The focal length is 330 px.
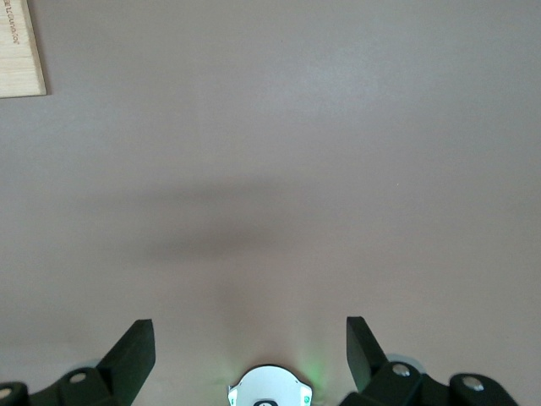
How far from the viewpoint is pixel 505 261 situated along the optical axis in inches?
25.25

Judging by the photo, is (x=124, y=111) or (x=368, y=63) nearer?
(x=368, y=63)

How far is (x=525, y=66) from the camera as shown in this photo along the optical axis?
560mm

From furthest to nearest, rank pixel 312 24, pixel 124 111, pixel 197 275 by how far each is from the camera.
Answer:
pixel 197 275, pixel 124 111, pixel 312 24

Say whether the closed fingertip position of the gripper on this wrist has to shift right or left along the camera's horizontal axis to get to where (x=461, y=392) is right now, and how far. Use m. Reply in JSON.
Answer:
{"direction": "right", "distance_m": 0.065}

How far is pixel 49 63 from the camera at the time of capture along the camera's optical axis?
594 millimetres

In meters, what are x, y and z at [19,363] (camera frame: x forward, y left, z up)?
(0.745, 0.580, -0.365)

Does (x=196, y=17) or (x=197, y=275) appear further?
(x=197, y=275)

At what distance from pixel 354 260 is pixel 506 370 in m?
0.419

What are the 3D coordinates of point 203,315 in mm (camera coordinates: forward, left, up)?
(698, 148, -237)

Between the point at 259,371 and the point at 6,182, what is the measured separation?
655 mm

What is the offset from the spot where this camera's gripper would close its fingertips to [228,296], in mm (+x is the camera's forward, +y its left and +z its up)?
(521, 81, -133)

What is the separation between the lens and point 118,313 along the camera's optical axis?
705 mm

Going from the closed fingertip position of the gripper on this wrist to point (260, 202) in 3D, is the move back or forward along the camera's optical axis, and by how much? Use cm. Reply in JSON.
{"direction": "forward", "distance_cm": 47.2}

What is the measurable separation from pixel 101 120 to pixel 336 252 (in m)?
0.519

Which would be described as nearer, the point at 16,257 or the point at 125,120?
the point at 125,120

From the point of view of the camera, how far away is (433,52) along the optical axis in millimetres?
562

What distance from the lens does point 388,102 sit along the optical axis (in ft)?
1.916

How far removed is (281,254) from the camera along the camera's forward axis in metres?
0.658

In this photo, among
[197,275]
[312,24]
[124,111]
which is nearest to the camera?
[312,24]

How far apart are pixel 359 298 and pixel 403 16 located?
529mm

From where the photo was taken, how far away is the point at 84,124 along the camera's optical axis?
616 mm

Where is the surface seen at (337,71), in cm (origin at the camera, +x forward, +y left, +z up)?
(57.6, -11.5, 23.5)

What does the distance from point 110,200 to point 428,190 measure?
2.033 ft

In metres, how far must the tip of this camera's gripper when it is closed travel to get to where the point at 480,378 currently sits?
0.100

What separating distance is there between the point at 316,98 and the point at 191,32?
0.249 meters

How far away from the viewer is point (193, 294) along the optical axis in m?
0.687
